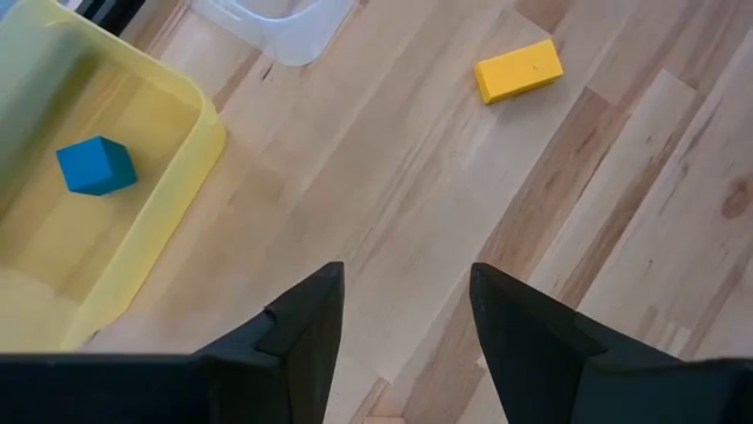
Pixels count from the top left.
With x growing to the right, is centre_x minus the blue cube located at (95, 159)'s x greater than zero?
Yes
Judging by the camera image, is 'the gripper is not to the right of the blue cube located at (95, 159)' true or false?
False
